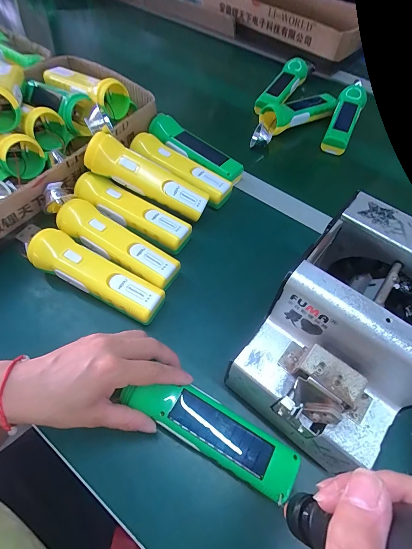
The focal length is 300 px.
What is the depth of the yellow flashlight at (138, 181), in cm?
40.8
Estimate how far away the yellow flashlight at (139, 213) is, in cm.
40.4
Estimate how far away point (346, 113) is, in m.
0.550
